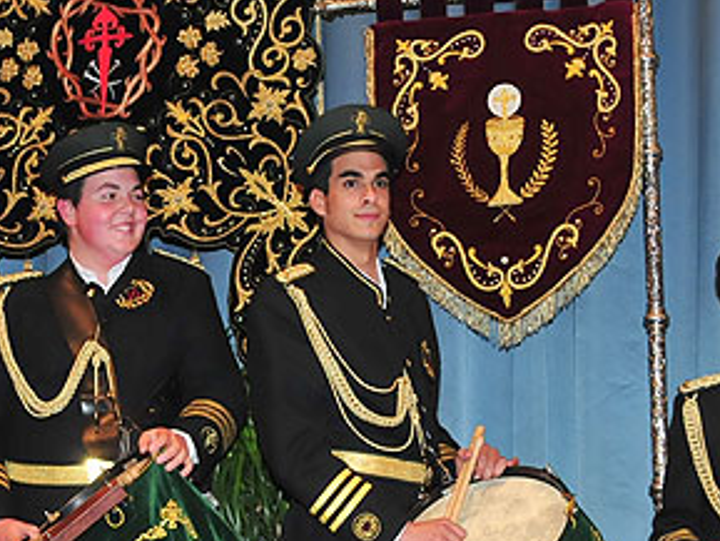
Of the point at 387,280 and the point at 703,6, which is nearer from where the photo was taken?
the point at 387,280

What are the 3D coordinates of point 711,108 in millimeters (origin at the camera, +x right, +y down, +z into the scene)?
(1021, -471, 4828)

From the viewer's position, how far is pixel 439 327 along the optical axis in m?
5.00

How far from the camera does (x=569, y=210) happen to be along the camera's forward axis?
15.0ft

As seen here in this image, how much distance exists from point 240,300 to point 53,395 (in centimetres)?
134

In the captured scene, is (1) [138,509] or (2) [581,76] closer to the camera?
(1) [138,509]

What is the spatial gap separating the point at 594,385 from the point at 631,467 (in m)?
0.26

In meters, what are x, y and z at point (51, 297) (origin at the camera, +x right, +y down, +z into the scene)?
(-0.71, 0.06, 3.63)

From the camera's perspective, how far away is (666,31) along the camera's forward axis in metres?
4.94

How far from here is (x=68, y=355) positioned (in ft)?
11.6

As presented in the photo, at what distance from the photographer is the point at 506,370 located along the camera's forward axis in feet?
16.2

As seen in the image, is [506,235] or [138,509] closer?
[138,509]

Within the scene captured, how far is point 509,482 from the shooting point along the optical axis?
3312mm

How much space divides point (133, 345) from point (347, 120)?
72cm

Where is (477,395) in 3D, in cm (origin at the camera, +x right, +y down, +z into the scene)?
(36, 38, 495)

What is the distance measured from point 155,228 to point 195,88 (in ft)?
1.45

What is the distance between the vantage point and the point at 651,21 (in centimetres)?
455

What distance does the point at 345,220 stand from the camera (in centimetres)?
364

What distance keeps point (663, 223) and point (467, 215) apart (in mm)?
619

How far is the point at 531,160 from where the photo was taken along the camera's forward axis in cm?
464

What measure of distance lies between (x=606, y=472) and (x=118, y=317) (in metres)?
1.82
